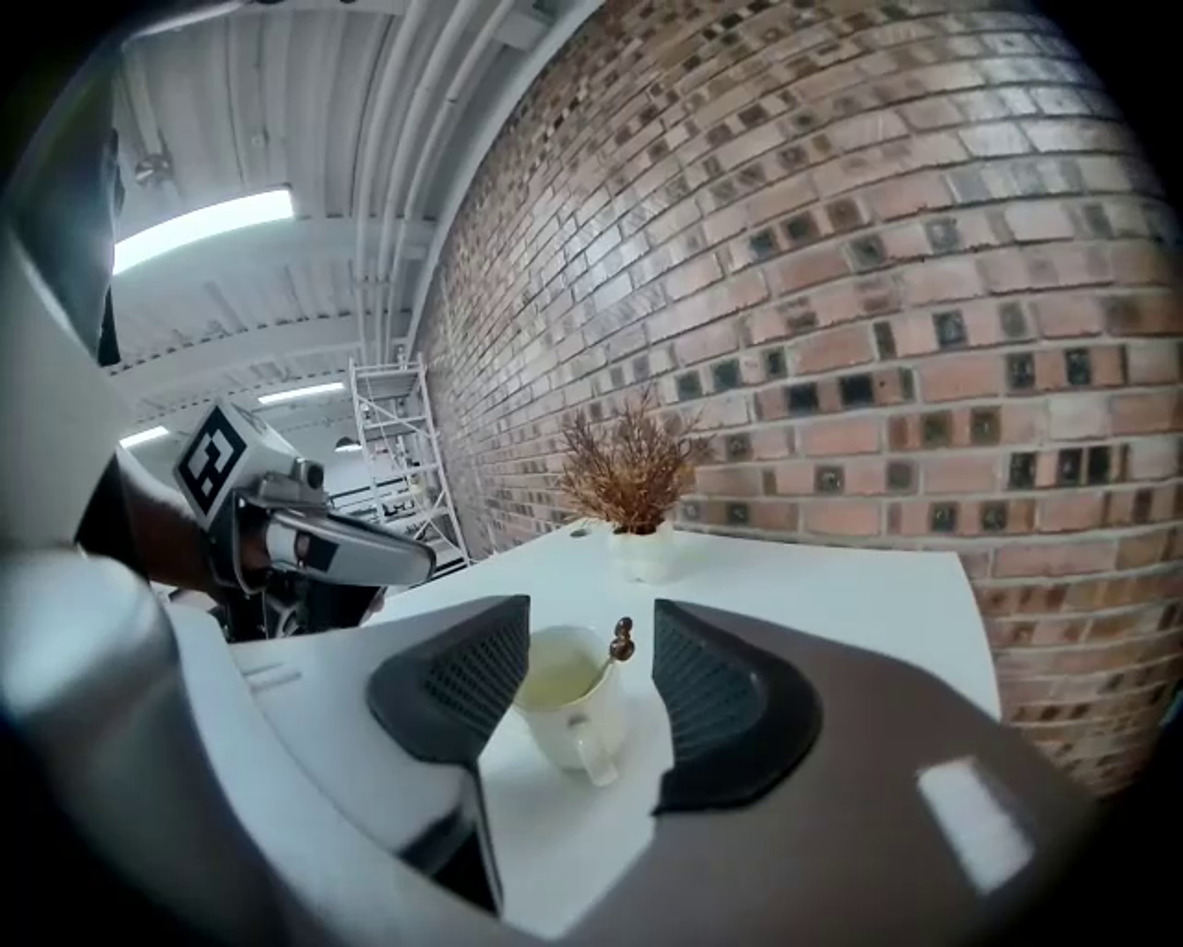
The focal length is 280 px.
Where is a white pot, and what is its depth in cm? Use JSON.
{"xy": [642, 557], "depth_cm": 39.3}
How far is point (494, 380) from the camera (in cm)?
109.9
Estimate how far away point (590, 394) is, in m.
0.684
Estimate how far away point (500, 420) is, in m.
1.142
